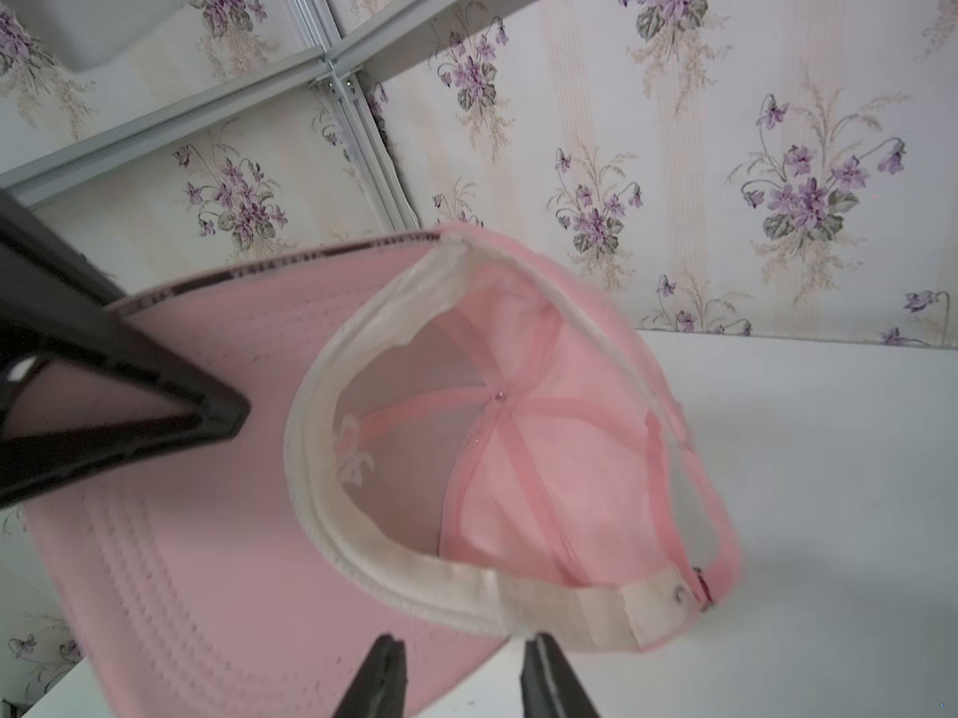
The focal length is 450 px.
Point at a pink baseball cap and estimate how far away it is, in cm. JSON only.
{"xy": [211, 579], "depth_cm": 16.4}
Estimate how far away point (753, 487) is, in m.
0.349
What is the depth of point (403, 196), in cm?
72.7
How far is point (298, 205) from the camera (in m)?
0.645
